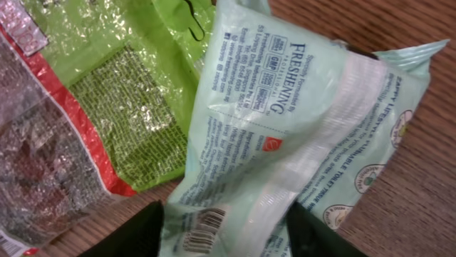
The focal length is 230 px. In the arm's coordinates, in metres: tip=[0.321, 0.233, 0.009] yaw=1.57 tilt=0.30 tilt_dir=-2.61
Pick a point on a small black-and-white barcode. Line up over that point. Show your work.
Small black-and-white barcode: pixel (200, 238)
Going straight down, the gripper lands at: (225, 212)
Gap right in the picture ~ -0.009 m
Gap up in the picture ~ -0.010 m
Picture right, in the arm's axes = (cos(yaw), sin(yaw)) = (cos(1.57), sin(1.57)) = (0.001, 1.000)
Picture up, in the arm's axes = (-sin(yaw), cos(yaw)) = (-1.000, 0.001)
Move = gap right * picture right + gap up * picture up = -0.009 * (0.001, 1.000) + (-0.010) * (-1.000, 0.001) = (0.010, -0.009) m
New position = tip + move = (0.321, 0.233) + (0.010, -0.009) = (0.331, 0.224) m
Length of the move = sqrt(0.010**2 + (-0.009)**2) = 0.013 m
Lined up to begin with (within 0.02 m)? 0.013 < 0.02, so yes
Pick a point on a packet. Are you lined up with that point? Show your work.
Packet: pixel (292, 91)
Going straight down, the gripper lands at: (225, 212)
Gap right in the picture ~ 0.022 m
Gap up in the picture ~ 0.050 m
Picture right, in the arm's axes = (cos(yaw), sin(yaw)) = (cos(1.57), sin(1.57)) = (0.001, 1.000)
Picture up, in the arm's axes = (-sin(yaw), cos(yaw)) = (-1.000, 0.001)
Move = gap right * picture right + gap up * picture up = 0.022 * (0.001, 1.000) + 0.050 * (-1.000, 0.001) = (-0.050, 0.022) m
New position = tip + move = (0.321, 0.233) + (-0.050, 0.022) = (0.271, 0.255) m
Length of the move = sqrt((-0.050)**2 + 0.022**2) = 0.055 m
Lined up (within 0.02 m)? 0.055 >= 0.02, so no
